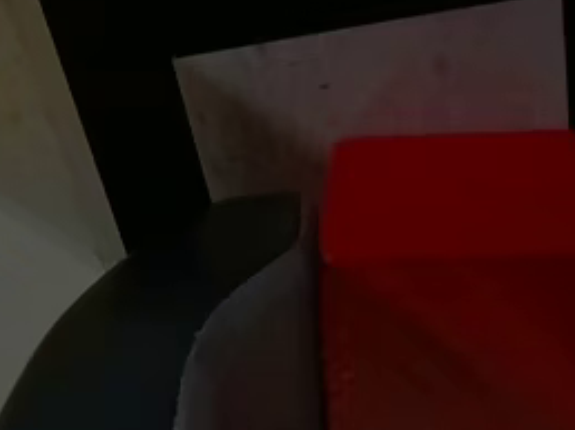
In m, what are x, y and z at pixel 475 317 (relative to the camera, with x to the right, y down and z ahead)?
(0.024, 0.013, 0.110)

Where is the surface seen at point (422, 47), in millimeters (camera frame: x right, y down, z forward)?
(21, -26, 138)

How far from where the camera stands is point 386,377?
0.113m

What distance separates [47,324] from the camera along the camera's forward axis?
169mm

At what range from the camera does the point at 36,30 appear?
0.143 meters

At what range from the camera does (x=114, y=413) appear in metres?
0.079

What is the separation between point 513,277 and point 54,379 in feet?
0.185

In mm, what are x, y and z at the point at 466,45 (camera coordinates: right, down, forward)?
(28, -26, 137)

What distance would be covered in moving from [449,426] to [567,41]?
62 millimetres

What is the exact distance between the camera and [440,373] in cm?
11.3

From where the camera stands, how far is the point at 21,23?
5.60 inches

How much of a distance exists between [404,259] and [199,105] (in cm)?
5.3

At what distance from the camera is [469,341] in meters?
0.111

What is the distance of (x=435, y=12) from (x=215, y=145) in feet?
0.138

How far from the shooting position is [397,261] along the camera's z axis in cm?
10.8

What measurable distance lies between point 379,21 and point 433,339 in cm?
5.3

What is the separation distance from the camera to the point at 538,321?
109 mm
